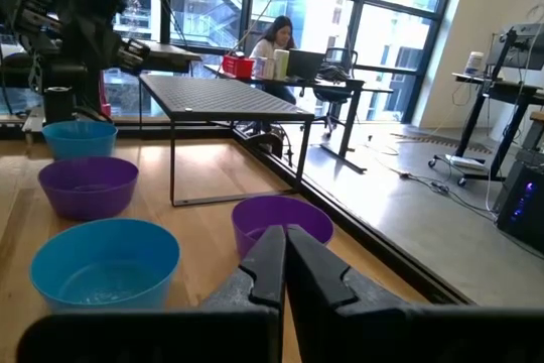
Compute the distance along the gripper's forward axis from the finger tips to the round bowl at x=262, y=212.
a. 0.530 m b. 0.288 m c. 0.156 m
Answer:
b
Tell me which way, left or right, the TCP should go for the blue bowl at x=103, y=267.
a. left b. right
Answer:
a
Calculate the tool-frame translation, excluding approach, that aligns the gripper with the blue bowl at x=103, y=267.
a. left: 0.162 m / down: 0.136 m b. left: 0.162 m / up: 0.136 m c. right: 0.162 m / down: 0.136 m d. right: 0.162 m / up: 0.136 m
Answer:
a
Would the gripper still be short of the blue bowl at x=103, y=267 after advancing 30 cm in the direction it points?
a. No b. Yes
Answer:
a
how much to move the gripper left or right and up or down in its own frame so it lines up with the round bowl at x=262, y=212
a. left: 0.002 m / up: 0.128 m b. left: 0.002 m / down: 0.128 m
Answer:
b
